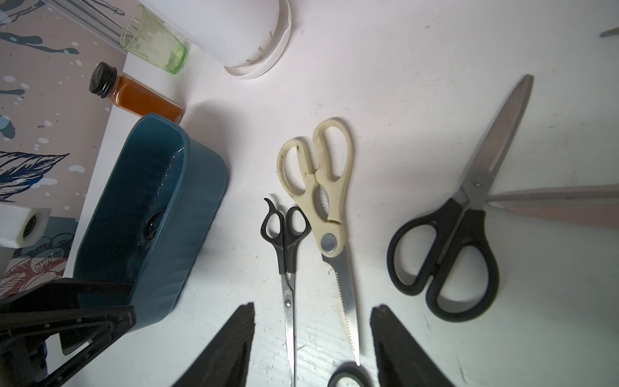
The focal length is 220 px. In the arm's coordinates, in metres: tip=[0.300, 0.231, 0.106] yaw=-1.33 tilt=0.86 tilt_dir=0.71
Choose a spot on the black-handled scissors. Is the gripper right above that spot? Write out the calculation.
Black-handled scissors: at (456, 221)
Where the gripper would land: (364, 290)
Error right in the picture: about 0.070 m
Error up in the picture: about 0.048 m
Picture right, in the arm's axes = (cos(yaw), sin(yaw)) = (cos(-1.33), sin(-1.33)) = (0.238, -0.971)
Picture up, in the arm's axes = (-sin(yaw), cos(yaw)) = (0.971, 0.238)
Move = error right * picture right + error up * picture up = 0.070 * (0.238, -0.971) + 0.048 * (0.971, 0.238) = (0.063, -0.057) m
New position = tip + move = (0.300, 0.231) + (0.063, -0.057) = (0.363, 0.174) m
Distance to move = sqrt(0.063^2 + (-0.057)^2) = 0.085 m
Lined up (within 0.02 m)? 0.085 >= 0.02, so no
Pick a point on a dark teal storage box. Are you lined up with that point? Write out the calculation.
Dark teal storage box: at (164, 190)
Where the gripper would land: (364, 290)
Error right in the picture: about -0.282 m
Error up in the picture: about 0.110 m
Picture right, in the arm's axes = (cos(yaw), sin(yaw)) = (cos(-1.33), sin(-1.33)) = (0.238, -0.971)
Picture up, in the arm's axes = (-sin(yaw), cos(yaw)) = (0.971, 0.238)
Move = error right * picture right + error up * picture up = -0.282 * (0.238, -0.971) + 0.110 * (0.971, 0.238) = (0.040, 0.300) m
New position = tip + move = (0.300, 0.231) + (0.040, 0.300) = (0.340, 0.531) m
Distance to move = sqrt(0.040^2 + 0.300^2) = 0.303 m
Lined up (within 0.02 m)? 0.303 >= 0.02, so no
